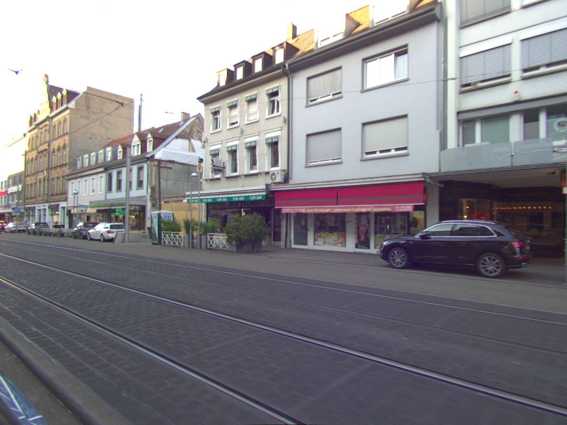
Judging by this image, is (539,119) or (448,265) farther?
(539,119)

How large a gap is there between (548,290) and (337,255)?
916 cm

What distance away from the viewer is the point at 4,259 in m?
13.6

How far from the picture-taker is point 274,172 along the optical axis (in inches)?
831

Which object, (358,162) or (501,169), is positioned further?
(358,162)

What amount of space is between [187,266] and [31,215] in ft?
198

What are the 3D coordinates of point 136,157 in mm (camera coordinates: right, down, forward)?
(-14532, -5243, 35083)

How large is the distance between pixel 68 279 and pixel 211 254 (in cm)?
963

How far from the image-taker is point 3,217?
72.0m

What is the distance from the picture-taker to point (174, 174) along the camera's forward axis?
33868mm

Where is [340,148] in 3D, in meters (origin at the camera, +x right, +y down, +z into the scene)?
(3.02, -3.29, 18.79)

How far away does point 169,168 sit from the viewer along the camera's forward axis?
33391 millimetres

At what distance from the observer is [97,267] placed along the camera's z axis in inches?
434

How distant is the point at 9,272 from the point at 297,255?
1134 centimetres

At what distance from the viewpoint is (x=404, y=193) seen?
1469 centimetres

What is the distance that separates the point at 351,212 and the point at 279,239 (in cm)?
824

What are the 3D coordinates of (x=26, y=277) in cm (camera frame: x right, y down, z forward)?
(-647, 159, 898)

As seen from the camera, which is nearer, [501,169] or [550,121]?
[501,169]

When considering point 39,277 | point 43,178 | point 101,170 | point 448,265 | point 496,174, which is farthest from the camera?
point 43,178

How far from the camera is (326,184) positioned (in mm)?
17138

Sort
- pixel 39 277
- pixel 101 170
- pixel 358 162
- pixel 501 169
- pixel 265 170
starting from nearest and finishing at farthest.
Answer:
pixel 39 277
pixel 501 169
pixel 358 162
pixel 265 170
pixel 101 170

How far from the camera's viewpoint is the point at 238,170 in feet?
94.6

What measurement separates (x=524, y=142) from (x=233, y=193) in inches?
594
